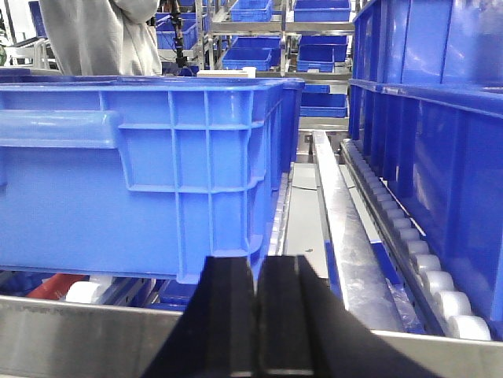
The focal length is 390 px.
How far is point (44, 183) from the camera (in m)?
0.31
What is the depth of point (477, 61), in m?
0.66
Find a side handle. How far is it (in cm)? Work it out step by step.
Pixel: (59, 130)
Edge pixels: (59, 147), (60, 112)
Size in the image = sqrt((60 - 59)**2 + (147 - 112)**2) = 35 px
True size ~ 2.6 cm
Distance from the camera = focal length * true size / size in the image = 390 * 2.6 / 35 = 29.0 cm
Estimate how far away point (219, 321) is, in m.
0.08
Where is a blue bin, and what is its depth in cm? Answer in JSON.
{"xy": [142, 174], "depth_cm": 30.2}
